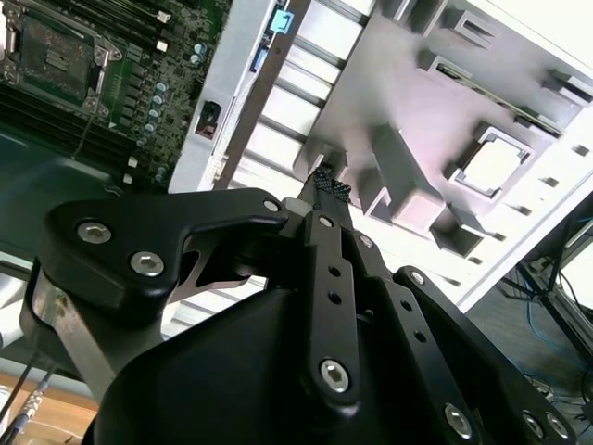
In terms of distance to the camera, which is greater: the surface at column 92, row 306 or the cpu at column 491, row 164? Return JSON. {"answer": "cpu at column 491, row 164"}
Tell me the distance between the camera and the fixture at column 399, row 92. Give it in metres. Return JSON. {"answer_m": 0.340}
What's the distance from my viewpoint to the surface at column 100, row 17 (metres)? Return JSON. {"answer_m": 0.302}
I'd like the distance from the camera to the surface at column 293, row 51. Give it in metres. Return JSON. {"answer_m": 0.330}
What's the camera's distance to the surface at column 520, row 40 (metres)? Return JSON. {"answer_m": 0.313}
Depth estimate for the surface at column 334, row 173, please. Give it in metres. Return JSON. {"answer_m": 0.353}
